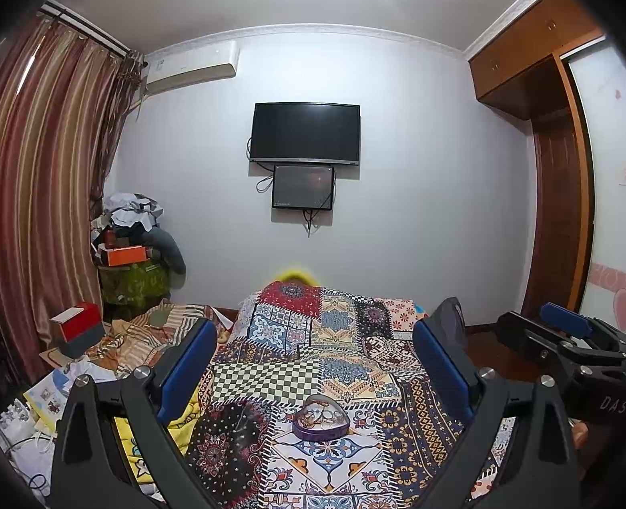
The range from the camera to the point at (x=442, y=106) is 147 centimeters.
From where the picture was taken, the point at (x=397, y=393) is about 44 centimeters away.
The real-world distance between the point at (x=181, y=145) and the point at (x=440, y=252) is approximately 214 centimeters.
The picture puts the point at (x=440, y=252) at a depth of 167 centimeters.
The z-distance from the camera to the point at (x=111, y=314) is 131 centimeters.
